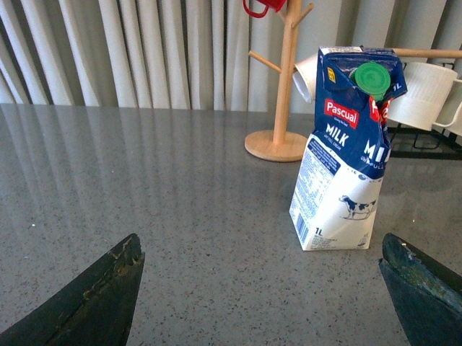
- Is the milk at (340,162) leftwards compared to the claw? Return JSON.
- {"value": false}
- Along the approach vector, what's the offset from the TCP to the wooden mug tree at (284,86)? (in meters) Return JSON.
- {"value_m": 0.411}
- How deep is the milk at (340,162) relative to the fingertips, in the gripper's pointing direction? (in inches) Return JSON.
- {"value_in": 6.2}
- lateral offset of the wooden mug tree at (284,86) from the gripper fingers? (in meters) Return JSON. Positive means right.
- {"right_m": 0.079}
